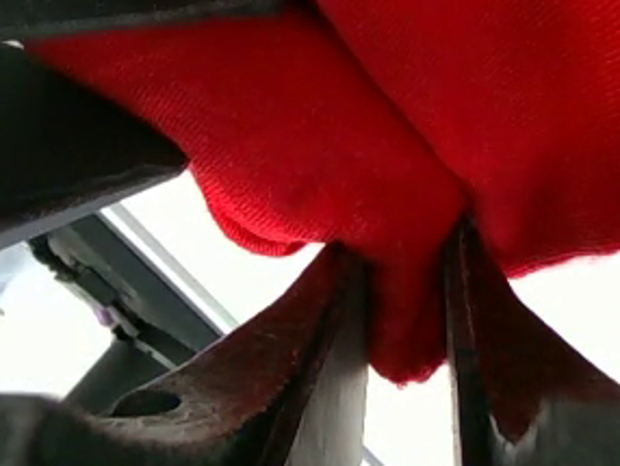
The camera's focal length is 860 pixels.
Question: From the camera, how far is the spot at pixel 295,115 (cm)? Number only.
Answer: 12.1

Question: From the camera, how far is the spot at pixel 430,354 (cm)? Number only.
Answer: 13.5

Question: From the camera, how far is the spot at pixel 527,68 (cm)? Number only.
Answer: 10.2

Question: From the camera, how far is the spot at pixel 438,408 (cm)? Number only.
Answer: 26.0

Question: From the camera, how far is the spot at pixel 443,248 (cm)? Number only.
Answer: 13.0

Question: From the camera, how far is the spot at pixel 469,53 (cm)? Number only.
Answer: 10.6

